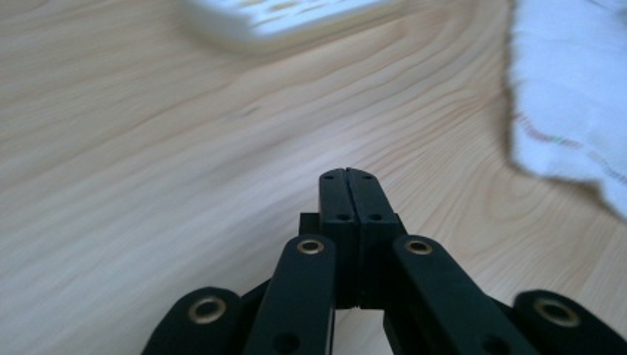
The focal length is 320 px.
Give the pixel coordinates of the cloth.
(568,89)
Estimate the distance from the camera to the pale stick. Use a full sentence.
I'd need a view that shows the pale stick, and this one doesn't.
